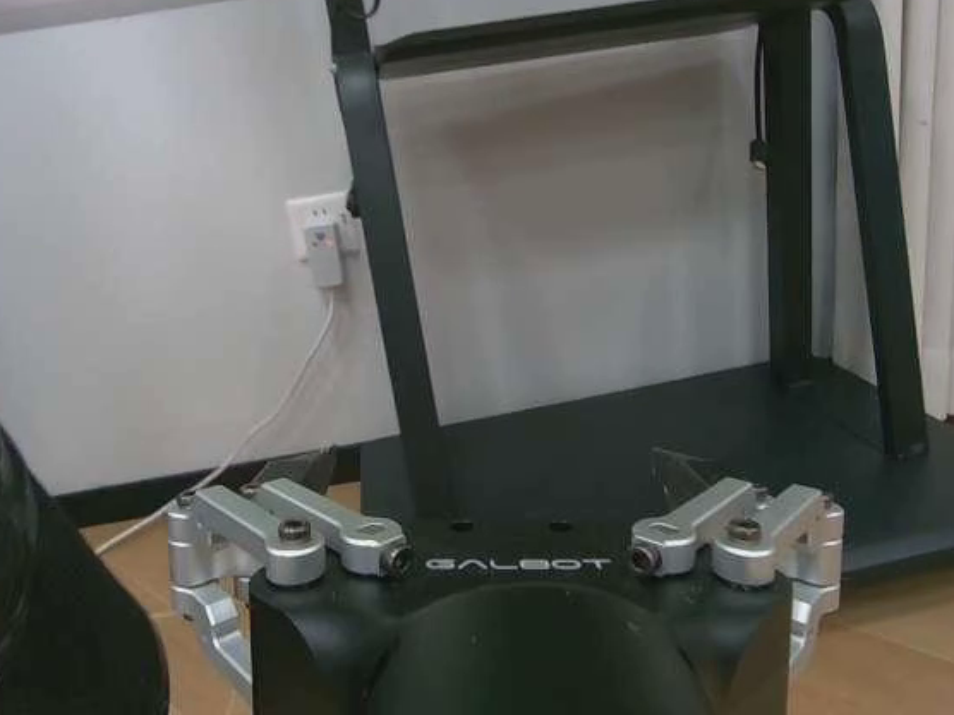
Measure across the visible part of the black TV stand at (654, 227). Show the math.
Actual size ≈ 55.0 cm
Edges: (370, 254), (900, 205)
Apparent size = √((900 - 370)² + (254 - 205)²) = 532 px
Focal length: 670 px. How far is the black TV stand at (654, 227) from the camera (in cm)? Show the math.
Distance = focal length × actual size / apparent size = 670 × 55.0 / 532 = 69.3 cm
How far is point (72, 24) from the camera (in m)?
0.816
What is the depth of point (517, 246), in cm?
94.6
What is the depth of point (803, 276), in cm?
87.5
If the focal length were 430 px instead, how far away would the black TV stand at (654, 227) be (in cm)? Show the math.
Distance = focal length × actual size / apparent size = 430 × 55.0 / 532 = 44.5 cm
